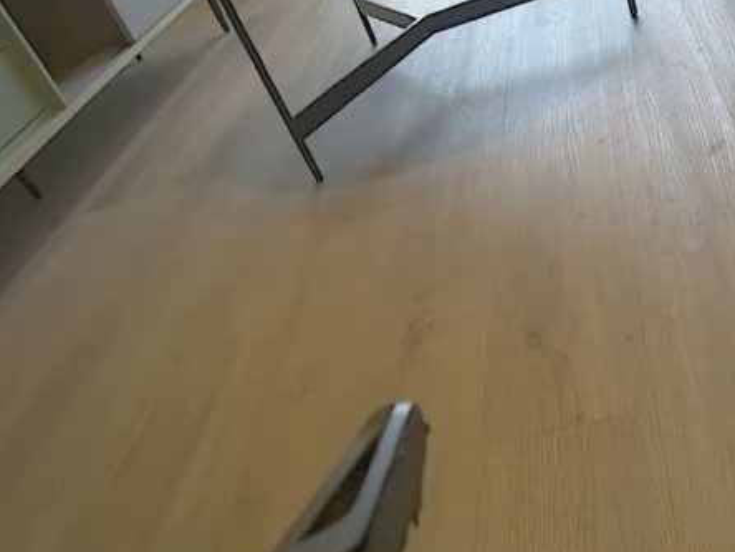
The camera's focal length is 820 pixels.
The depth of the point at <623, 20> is 1.49 m.
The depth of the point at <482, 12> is 1.51 m.
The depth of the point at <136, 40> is 2.09 m.
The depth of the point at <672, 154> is 1.06 m.
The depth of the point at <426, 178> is 1.33 m.
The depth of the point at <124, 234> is 1.66 m.
